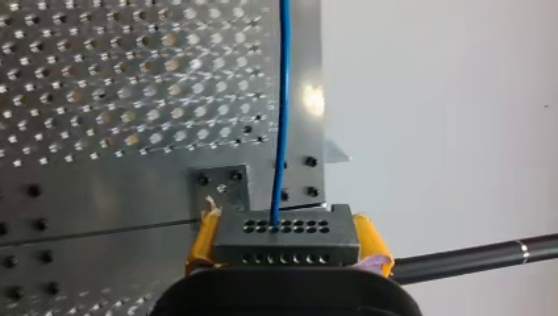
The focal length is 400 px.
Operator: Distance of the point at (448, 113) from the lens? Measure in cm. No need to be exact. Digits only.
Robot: 42
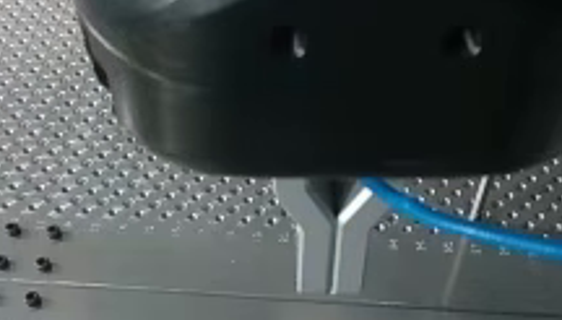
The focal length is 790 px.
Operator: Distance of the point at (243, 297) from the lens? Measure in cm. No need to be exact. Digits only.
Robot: 53
